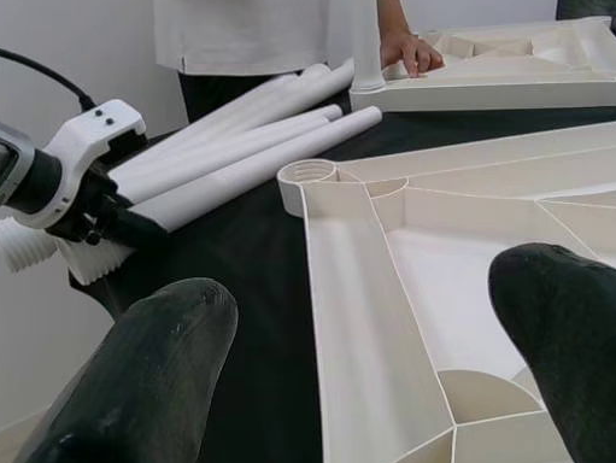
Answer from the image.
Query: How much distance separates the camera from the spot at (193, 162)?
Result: It's roughly 53.3 centimeters from the lens.
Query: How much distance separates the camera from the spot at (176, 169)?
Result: It's roughly 51.7 centimeters from the lens.
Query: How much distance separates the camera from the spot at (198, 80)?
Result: It's roughly 83.6 centimeters from the lens.
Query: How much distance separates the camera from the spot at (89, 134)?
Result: It's roughly 38.1 centimeters from the lens.
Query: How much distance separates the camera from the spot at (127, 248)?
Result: It's roughly 45.7 centimeters from the lens.
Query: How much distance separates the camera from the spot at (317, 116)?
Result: It's roughly 66.9 centimeters from the lens.
